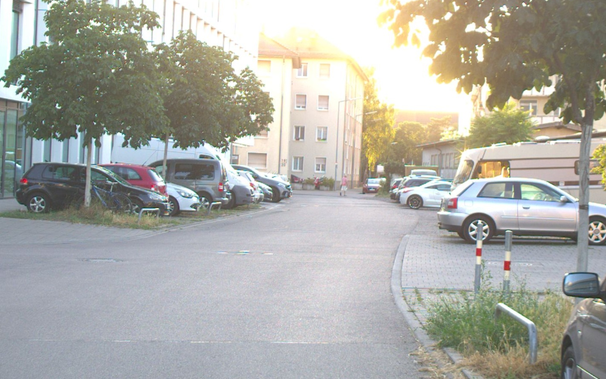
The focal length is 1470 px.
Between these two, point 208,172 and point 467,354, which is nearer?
point 467,354

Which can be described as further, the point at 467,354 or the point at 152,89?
the point at 152,89

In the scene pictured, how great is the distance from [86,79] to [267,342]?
23039 mm

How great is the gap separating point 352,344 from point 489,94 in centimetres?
306

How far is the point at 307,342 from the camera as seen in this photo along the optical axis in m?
14.1

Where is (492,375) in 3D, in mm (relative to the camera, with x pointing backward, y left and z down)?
(-11258, -1445, 1407)

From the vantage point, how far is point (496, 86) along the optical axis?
11.7m

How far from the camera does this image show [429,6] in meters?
11.5

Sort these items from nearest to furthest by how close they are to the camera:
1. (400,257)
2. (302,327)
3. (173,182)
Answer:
(302,327), (400,257), (173,182)

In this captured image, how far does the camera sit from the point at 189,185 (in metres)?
45.3

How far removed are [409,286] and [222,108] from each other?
85.8ft

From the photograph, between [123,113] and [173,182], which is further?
[173,182]

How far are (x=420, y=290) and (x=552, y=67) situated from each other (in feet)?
28.1

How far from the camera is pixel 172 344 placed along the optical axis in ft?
44.4

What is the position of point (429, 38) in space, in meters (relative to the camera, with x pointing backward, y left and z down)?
(-11.88, -1.01, -1.21)

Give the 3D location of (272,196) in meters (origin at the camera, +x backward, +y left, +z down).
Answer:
(-60.27, 1.26, 0.28)

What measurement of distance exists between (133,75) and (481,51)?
27.0 metres

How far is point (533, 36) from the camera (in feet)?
38.0

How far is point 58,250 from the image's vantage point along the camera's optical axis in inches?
1080

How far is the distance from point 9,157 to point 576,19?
38771mm

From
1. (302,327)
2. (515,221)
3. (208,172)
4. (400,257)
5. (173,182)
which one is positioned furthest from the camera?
(208,172)

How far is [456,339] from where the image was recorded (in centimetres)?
1293

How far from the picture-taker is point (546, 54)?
442 inches
